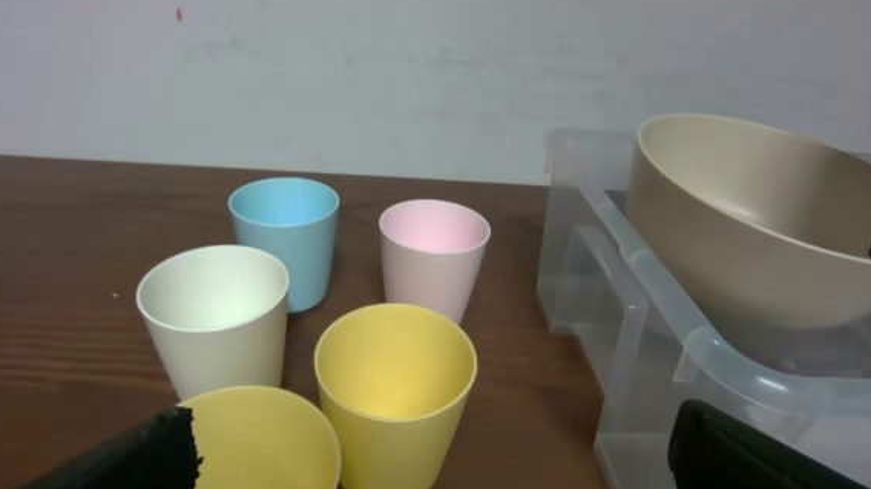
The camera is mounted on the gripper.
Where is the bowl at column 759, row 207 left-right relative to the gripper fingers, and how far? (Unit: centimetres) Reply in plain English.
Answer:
Measured left/right from the fingertips, the bowl at column 759, row 207 sits 24.0 cm to the right.
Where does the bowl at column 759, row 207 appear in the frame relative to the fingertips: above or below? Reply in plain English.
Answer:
In the frame, the bowl at column 759, row 207 is above the fingertips.
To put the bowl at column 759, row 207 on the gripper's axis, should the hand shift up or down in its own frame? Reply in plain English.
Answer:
To aim directly at the bowl at column 759, row 207, the end effector must shift, in its own frame, down.
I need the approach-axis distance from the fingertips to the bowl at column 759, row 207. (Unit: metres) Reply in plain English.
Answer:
Ignoring sideways offset, the bowl at column 759, row 207 is ahead of the fingertips along the gripper's axis by 0.261 m.
